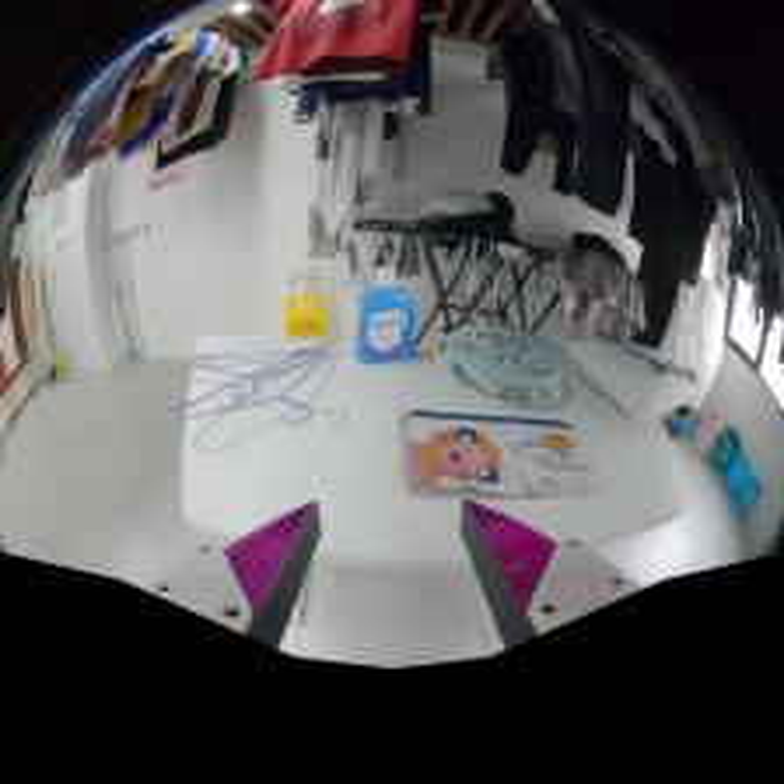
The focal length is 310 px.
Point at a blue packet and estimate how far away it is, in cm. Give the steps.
Pixel: (386, 323)
Edges: (385, 267), (385, 358)
Size in the image = 358 - 267 = 91 px
Real size ≈ 21.9 cm
Distance = focal length × real size / size in the image = 310 × 21.9 / 91 = 74.6 cm
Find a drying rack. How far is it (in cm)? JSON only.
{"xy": [456, 292], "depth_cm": 174.5}
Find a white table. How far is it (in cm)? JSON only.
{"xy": [386, 474], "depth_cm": 44.9}
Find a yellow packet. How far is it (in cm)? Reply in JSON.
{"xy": [306, 316], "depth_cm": 162.1}
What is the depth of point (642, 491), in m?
0.415
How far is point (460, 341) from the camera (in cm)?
81.0
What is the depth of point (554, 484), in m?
0.438
